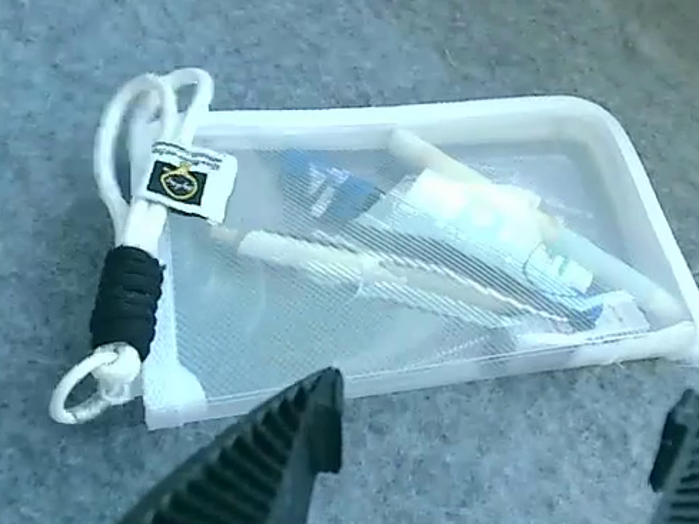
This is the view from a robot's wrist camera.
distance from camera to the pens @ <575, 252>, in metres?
0.276 metres
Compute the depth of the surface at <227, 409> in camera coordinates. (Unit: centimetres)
21.7 centimetres
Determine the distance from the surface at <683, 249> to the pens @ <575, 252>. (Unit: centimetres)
6.2 centimetres
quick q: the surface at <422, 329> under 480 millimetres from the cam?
yes
